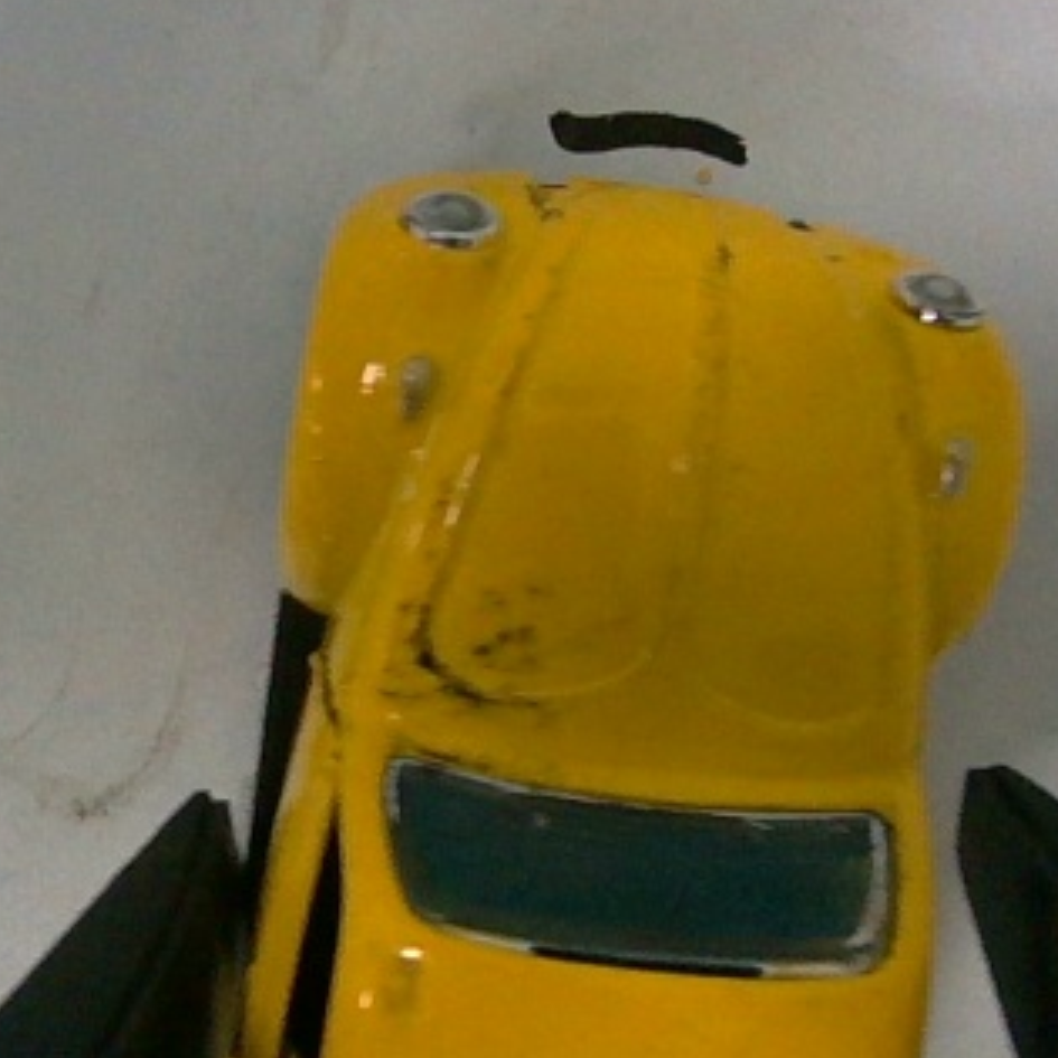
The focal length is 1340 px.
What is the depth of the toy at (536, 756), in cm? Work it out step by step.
Physical size ≈ 3.9 cm
Edge pixels: (300, 727), (924, 804)
Size in pixels = sqrt((924 - 300)^2 + (804 - 727)^2) = 629 px
Depth = focal length * physical size / size in pixels = 1340 * 3.9 / 629 = 8.3 cm
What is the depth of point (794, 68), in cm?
10.0
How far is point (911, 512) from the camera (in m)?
0.081
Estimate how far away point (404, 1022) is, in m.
0.076
